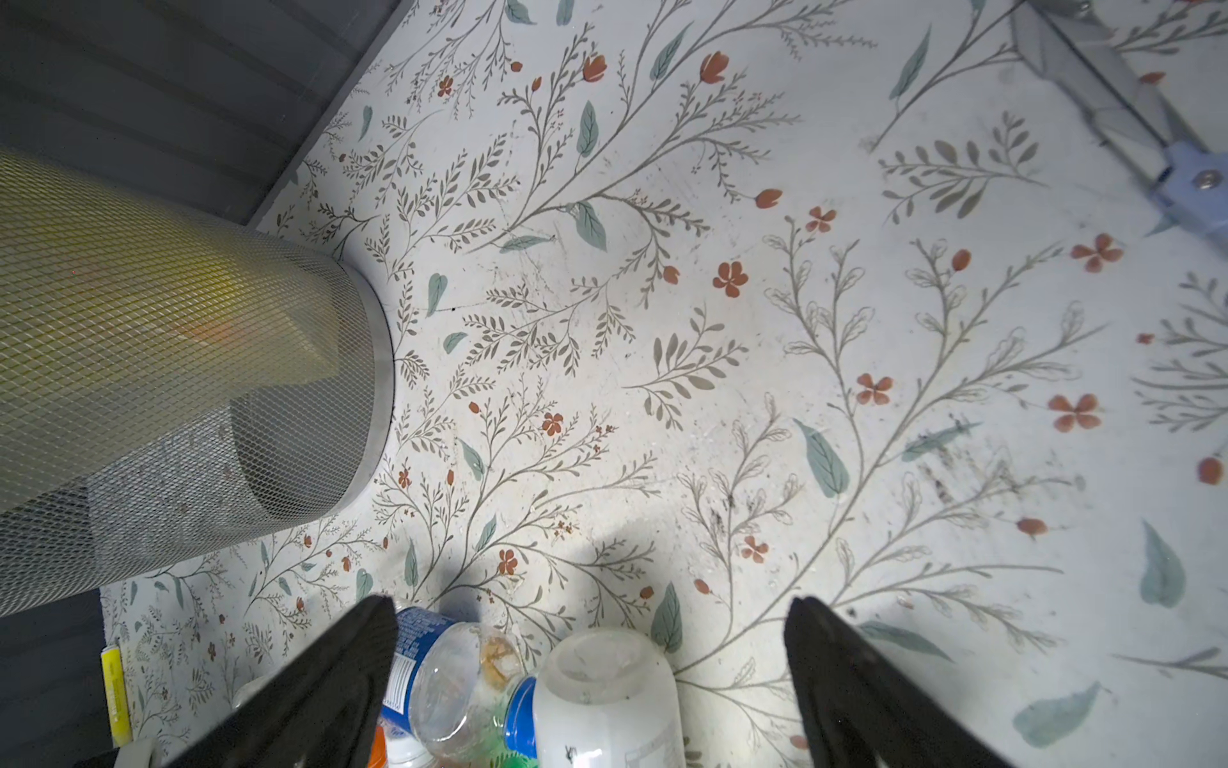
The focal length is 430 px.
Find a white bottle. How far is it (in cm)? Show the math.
Pixel: (607, 721)
Endpoints: (532, 698), (677, 698)
Size in the image = 677 - 532 = 145 px
Physical size ≈ 6.5 cm
Depth = focal length × physical size / size in the image = 430 × 6.5 / 145 = 19.3 cm
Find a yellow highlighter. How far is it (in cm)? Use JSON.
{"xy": [112, 670], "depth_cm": 54.1}
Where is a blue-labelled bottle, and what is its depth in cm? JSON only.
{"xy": [458, 697], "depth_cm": 23.5}
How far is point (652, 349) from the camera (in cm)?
23.6
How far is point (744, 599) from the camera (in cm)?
20.9
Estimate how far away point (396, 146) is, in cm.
34.2
